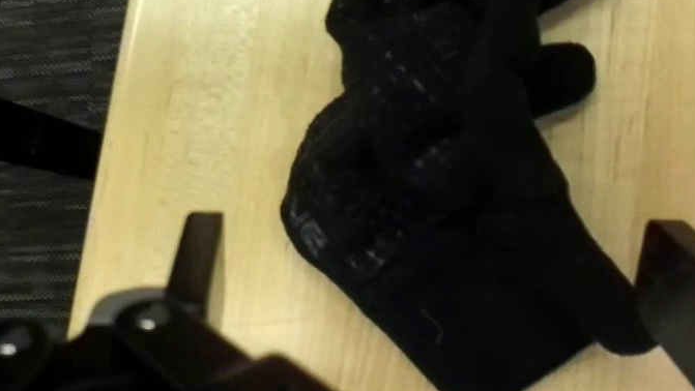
From the lens, the surface at (510,130) is about 19.8 cm away.
The surface at (428,327) is at a depth of 23.8 cm.
Between the surface at (502,199) and the surface at (310,281), the one that lies farther from the camera is the surface at (310,281).
